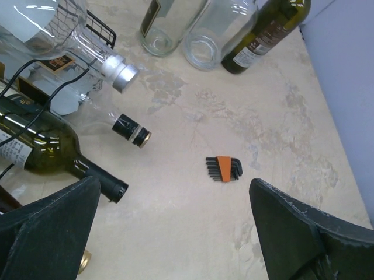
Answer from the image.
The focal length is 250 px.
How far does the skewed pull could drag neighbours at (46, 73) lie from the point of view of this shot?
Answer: 313 mm
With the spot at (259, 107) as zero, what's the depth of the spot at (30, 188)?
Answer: -268 mm
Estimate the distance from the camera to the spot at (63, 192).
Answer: 114 mm
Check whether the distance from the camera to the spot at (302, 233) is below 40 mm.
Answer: no
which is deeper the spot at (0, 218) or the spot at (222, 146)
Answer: the spot at (222, 146)
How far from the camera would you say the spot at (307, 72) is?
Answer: 761 mm
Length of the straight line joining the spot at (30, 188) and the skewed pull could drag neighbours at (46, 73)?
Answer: 154 mm
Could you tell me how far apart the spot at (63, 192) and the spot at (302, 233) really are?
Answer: 99 mm
